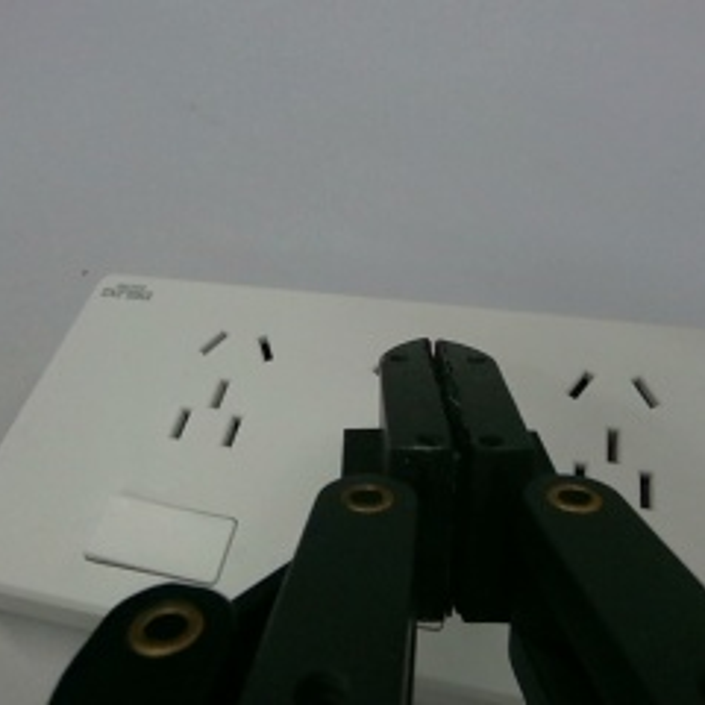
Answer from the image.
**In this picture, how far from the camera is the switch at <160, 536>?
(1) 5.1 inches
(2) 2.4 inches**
(1) 5.1 inches

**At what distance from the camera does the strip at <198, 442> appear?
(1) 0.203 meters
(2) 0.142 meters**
(2) 0.142 meters

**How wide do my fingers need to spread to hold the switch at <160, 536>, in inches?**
0.5 inches

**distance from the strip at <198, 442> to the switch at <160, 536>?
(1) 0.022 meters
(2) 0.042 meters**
(1) 0.022 meters

